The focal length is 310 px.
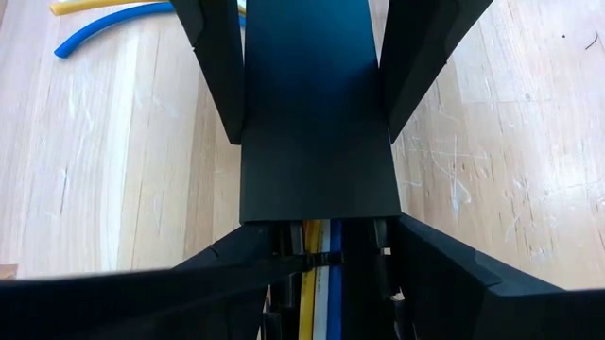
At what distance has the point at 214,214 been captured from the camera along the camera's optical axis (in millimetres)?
153

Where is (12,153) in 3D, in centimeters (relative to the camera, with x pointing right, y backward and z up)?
(-15.3, -15.9, 1.1)

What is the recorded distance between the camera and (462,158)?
0.165 meters

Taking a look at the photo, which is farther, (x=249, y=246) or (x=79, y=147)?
(x=79, y=147)

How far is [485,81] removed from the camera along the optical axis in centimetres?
17.8

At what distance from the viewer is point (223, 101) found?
9.7 centimetres

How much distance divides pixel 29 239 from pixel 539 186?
261 mm

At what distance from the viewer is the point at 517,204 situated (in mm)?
159

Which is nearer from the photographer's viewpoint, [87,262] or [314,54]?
[314,54]

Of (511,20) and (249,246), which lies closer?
(249,246)

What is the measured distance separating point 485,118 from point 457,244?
0.124m

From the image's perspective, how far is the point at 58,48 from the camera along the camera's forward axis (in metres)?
0.171

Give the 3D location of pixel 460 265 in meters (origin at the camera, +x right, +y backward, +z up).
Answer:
(0.033, -0.065, -0.020)

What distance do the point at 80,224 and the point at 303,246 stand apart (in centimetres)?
12.4

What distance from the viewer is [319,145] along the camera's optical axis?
0.327 ft

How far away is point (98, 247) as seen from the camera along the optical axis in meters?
0.148

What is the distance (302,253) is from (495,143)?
5.36 inches
